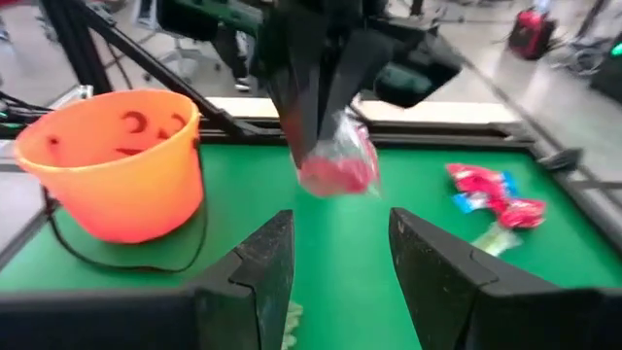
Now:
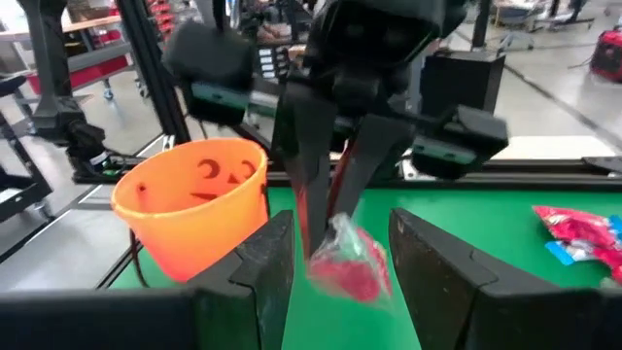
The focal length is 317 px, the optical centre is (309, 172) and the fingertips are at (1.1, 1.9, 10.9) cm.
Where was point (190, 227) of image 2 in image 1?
[114, 180]
